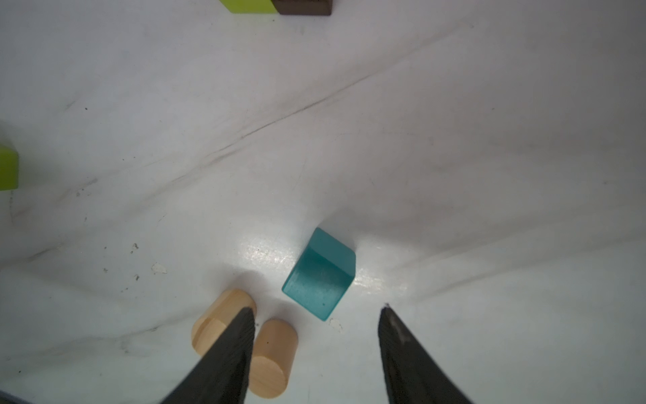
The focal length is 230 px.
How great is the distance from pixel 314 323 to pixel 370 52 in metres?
0.164

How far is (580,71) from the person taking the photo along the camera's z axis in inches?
4.33

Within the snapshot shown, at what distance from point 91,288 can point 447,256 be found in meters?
0.274

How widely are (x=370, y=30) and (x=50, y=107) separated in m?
0.231

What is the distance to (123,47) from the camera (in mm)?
149

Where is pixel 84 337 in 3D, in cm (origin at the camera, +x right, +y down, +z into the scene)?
(-20.3, 12.1, 19.9)

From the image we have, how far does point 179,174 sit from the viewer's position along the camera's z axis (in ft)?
0.514

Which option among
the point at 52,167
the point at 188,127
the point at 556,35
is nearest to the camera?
the point at 556,35

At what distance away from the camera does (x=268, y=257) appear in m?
0.156

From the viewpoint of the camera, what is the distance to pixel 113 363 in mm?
199

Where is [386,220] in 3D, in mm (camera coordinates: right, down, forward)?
(43, 17, 138)

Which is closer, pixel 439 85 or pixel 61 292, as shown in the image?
pixel 439 85

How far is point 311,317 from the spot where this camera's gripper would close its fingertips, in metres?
0.071

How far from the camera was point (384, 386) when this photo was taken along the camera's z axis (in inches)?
6.15

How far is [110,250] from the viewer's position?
0.586ft

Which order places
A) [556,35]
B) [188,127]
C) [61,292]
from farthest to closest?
[61,292] > [188,127] > [556,35]

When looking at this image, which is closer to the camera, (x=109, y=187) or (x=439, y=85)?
(x=439, y=85)

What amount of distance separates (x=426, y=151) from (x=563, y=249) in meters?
0.089

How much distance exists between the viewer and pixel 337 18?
12.4cm

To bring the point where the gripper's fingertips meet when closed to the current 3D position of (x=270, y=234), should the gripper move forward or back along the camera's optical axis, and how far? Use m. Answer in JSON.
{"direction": "forward", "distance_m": 0.058}

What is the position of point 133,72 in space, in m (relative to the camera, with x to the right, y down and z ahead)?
(-0.121, -0.074, 0.150)

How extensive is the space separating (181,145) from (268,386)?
153mm

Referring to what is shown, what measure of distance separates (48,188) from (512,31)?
0.326 metres

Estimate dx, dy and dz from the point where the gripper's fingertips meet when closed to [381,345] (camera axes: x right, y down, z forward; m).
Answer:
(0.029, 0.011, 0.002)

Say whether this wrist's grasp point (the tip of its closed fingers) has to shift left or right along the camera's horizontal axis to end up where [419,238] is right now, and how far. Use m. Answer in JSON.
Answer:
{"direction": "right", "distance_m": 0.064}

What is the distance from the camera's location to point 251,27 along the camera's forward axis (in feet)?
0.436

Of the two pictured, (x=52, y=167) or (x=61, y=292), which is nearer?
(x=52, y=167)
